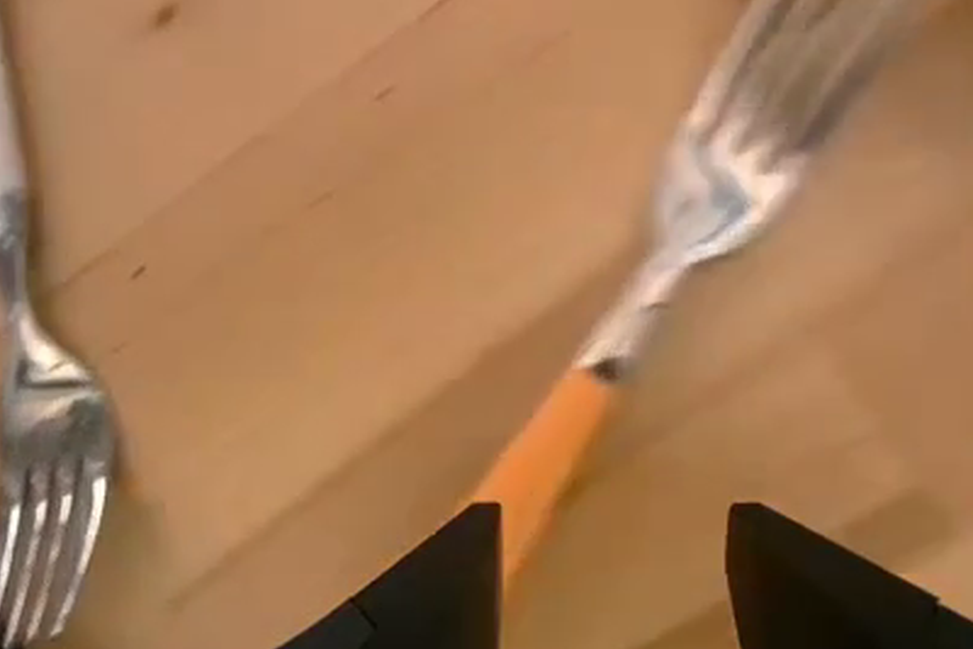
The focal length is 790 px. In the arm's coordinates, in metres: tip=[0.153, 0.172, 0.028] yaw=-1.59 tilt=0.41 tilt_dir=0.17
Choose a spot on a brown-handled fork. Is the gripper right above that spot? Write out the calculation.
Brown-handled fork: pixel (592, 402)
Going straight down, the gripper lands at: (611, 505)
Error right in the image ≈ -0.003 m
Error up in the image ≈ 0.020 m
Image right, in the arm's axes = (cos(yaw), sin(yaw)) = (cos(-1.59), sin(-1.59)) = (-0.019, -1.000)
Image up, in the arm's axes = (-sin(yaw), cos(yaw)) = (1.000, -0.019)
Move = error right * image right + error up * image up = -0.003 * (-0.019, -1.000) + 0.020 * (1.000, -0.019) = (0.020, 0.003) m
New position = tip + move = (0.153, 0.172) + (0.020, 0.003) = (0.173, 0.175) m
Length of the move = sqrt(0.020^2 + 0.003^2) = 0.02022 m
Lined up (within 0.02 m)? 0.02022 >= 0.02, so no
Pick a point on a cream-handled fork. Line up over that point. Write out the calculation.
Cream-handled fork: pixel (10, 268)
Going straight down, the gripper lands at: (611, 505)
Error right in the image ≈ -0.126 m
Error up in the image ≈ 0.049 m
Image right, in the arm's axes = (cos(yaw), sin(yaw)) = (cos(-1.59), sin(-1.59)) = (-0.019, -1.000)
Image up, in the arm's axes = (-sin(yaw), cos(yaw)) = (1.000, -0.019)
Move = error right * image right + error up * image up = -0.126 * (-0.019, -1.000) + 0.049 * (1.000, -0.019) = (0.051, 0.125) m
New position = tip + move = (0.153, 0.172) + (0.051, 0.125) = (0.204, 0.297) m
Length of the move = sqrt(0.051^2 + 0.125^2) = 0.135 m
Lined up before the move (within 0.02 m)? 0.135 >= 0.02, so no
